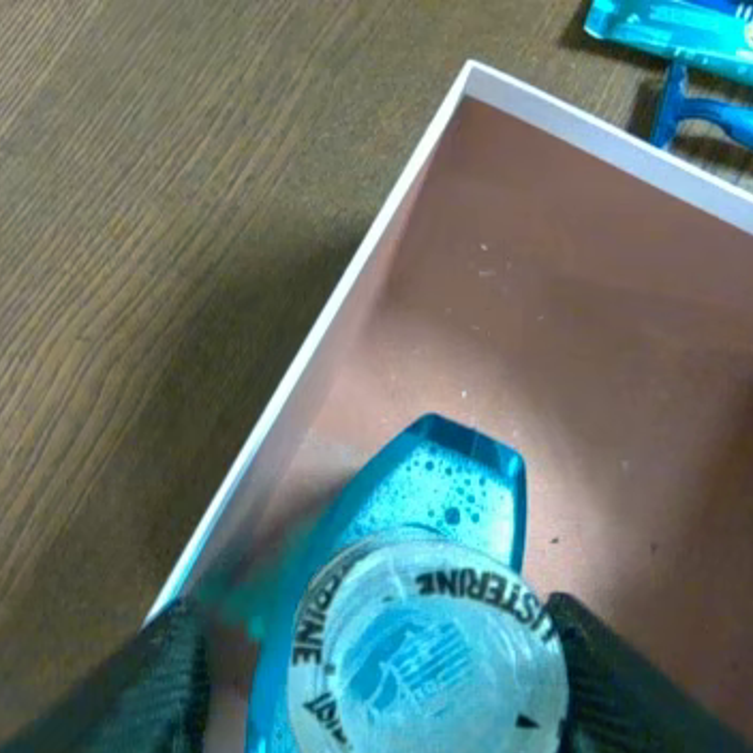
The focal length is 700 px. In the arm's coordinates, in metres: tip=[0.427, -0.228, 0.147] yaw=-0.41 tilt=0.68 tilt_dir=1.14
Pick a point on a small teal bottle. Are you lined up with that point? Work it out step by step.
Small teal bottle: pixel (441, 488)
Going straight down, the gripper lands at: (371, 632)
Gap right in the image ≈ 0.011 m
Gap up in the image ≈ 0.021 m
Image right, in the arm's axes = (cos(yaw), sin(yaw)) = (cos(-0.41), sin(-0.41)) = (0.917, -0.399)
Image up, in the arm's axes = (-sin(yaw), cos(yaw)) = (0.399, 0.917)
Move = gap right × image right + gap up × image up = 0.011 × (0.917, -0.399) + 0.021 × (0.399, 0.917) = (0.018, 0.015) m
Target = tip + move = (0.427, -0.228) + (0.018, 0.015) = (0.445, -0.213) m
Length of the move = √(0.018² + 0.015²) = 0.023 m
Lined up (within 0.02 m)? 0.023 ≥ 0.02, so no
